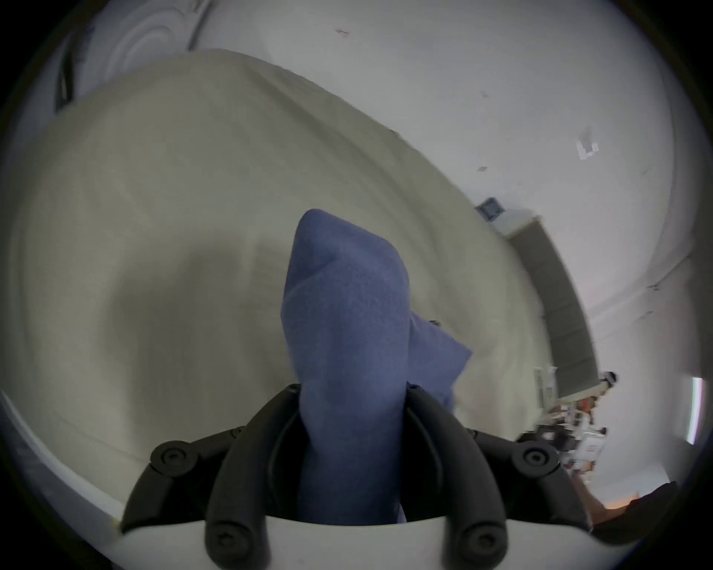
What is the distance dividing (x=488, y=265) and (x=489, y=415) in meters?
0.483

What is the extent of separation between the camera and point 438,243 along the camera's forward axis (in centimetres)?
41.5

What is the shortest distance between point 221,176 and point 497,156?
1.290 meters

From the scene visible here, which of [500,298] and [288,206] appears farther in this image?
[500,298]

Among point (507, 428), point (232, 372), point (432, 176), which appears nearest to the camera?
point (232, 372)

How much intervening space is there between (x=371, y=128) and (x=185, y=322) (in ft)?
2.513

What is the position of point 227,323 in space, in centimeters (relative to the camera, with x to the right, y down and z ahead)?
(-9.6, 2.8, 13.7)

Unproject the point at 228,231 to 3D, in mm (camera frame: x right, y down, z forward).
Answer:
(-119, -50, 169)

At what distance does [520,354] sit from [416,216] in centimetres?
54.7

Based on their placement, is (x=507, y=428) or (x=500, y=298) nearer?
(x=507, y=428)

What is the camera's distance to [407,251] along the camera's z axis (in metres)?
0.323

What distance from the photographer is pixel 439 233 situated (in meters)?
0.440

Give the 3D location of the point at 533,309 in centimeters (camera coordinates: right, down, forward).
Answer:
(96.9, 12.9, 88.6)

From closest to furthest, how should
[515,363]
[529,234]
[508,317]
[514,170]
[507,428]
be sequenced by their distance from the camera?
[507,428], [515,363], [508,317], [514,170], [529,234]

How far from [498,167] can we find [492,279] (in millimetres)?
832

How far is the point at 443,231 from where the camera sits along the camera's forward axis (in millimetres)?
465

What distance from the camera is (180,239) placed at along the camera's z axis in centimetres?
13.9

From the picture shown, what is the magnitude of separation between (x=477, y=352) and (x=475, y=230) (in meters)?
0.562

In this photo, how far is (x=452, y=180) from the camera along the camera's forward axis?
3.400ft

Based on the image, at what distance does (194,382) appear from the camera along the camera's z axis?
0.111 meters

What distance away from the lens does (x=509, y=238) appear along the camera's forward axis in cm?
125.9

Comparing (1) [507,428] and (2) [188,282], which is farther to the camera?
(1) [507,428]

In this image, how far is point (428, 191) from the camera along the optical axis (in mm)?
557
